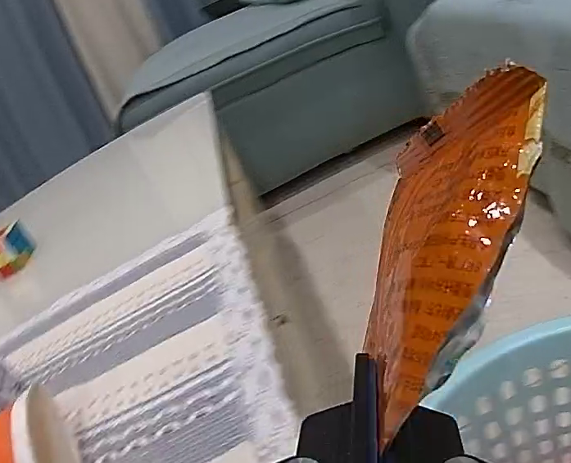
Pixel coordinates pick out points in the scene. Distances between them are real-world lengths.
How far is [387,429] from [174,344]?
0.287 metres

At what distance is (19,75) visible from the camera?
6.543 ft

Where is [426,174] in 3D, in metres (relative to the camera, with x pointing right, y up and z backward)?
(0.032, 0.013, -0.113)

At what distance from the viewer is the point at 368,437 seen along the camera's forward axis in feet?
0.290

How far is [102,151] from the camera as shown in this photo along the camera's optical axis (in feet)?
3.429

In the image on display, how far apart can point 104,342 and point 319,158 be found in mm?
1002

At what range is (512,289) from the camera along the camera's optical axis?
0.774 meters

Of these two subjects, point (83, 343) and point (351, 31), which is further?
point (351, 31)

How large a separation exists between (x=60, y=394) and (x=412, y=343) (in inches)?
14.37

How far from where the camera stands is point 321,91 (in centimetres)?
122.8

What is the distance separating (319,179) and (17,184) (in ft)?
5.367

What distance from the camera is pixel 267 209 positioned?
1.354m

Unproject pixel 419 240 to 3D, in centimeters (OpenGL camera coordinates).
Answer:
(2.6, -0.2, -9.8)

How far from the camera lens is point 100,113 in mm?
2170

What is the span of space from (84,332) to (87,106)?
196.8cm

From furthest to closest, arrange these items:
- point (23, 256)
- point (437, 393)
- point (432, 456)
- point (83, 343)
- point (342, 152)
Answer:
1. point (342, 152)
2. point (23, 256)
3. point (83, 343)
4. point (437, 393)
5. point (432, 456)

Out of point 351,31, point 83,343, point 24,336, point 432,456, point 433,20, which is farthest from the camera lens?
point 351,31

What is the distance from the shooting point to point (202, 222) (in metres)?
0.508

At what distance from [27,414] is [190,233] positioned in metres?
0.263

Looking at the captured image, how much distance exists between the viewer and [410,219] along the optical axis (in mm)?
110

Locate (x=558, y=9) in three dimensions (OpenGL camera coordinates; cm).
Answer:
(37.0, 32.3, -58.6)

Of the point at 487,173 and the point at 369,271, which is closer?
the point at 487,173

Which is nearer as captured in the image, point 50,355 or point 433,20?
point 50,355
